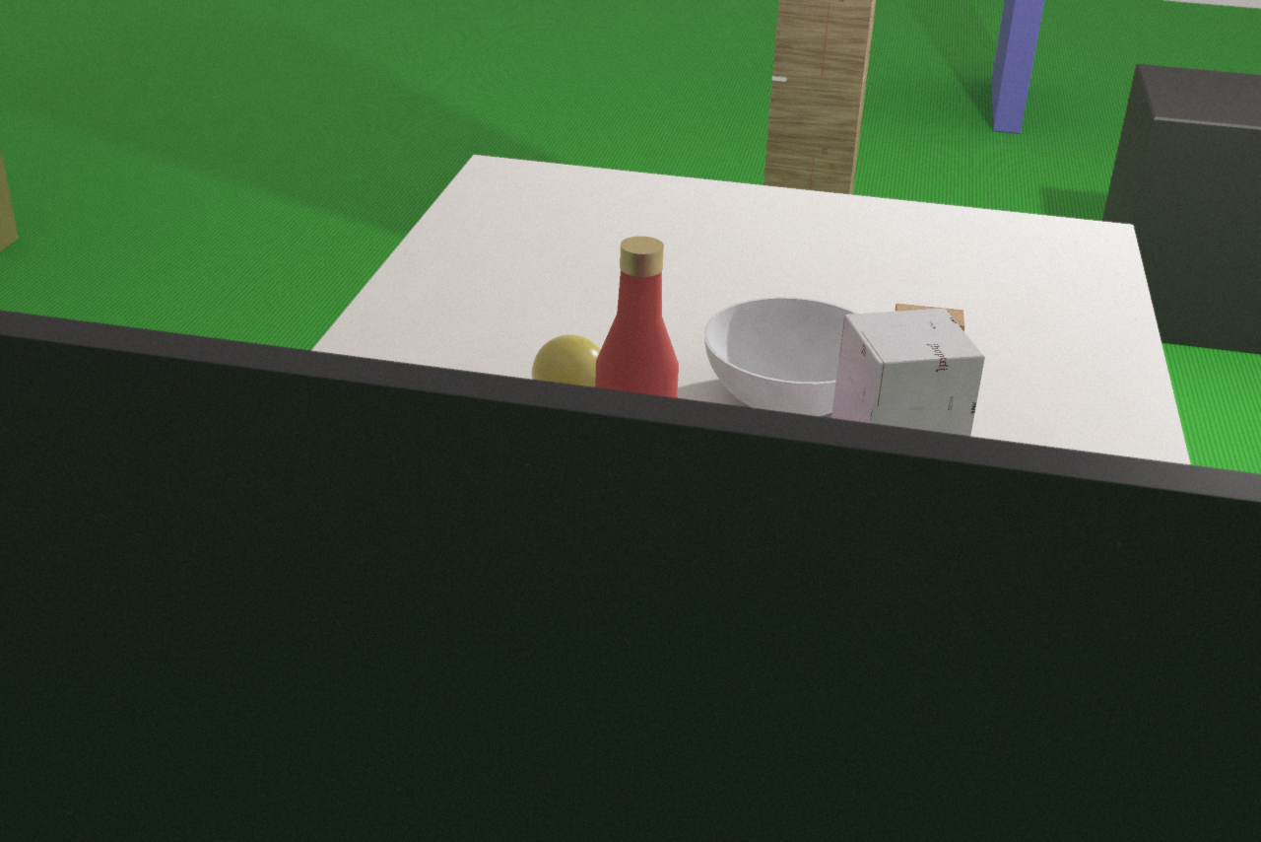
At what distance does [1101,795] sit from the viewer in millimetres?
610

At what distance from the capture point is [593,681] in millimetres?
634

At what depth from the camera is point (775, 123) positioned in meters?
2.599

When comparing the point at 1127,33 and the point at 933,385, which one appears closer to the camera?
the point at 933,385

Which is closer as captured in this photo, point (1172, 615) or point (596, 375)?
point (1172, 615)

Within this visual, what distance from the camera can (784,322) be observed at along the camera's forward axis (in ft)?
4.352

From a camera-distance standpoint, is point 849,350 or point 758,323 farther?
point 758,323

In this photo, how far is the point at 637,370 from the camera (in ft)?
3.334

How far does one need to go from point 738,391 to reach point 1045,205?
2512mm

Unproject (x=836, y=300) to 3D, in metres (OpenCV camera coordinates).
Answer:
(0.207, -0.121, 1.455)

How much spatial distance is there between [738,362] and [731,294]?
171 mm

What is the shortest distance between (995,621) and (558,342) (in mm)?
693

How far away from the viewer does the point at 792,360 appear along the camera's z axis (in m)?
1.322

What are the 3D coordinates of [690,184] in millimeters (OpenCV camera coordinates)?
(70, -277, 1704)

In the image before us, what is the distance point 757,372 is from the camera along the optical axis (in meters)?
1.310

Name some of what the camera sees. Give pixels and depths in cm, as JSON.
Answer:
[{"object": "bowl", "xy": [778, 352], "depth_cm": 132.4}]

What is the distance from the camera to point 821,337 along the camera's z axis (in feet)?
4.333

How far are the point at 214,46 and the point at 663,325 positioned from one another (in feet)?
12.231
